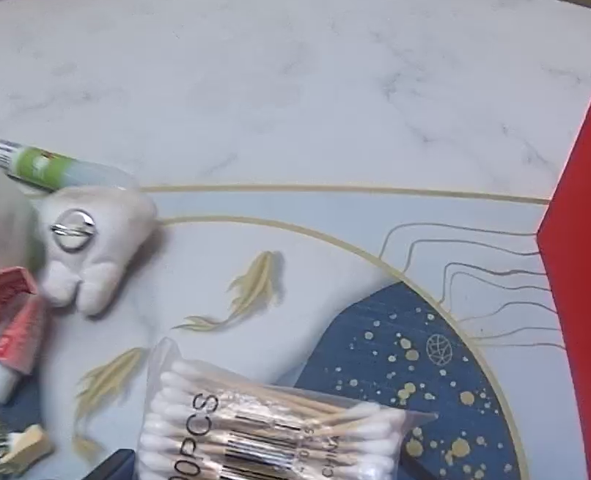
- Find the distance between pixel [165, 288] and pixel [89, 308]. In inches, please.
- About 1.3 inches.
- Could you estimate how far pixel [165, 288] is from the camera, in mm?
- 222 millimetres, roughly.
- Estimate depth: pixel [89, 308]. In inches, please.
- 8.2 inches or so.
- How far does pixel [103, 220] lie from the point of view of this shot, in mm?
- Roughly 214 millimetres from the viewpoint.
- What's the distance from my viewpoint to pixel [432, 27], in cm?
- Around 37.8 centimetres.
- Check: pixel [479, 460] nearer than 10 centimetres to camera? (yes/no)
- no
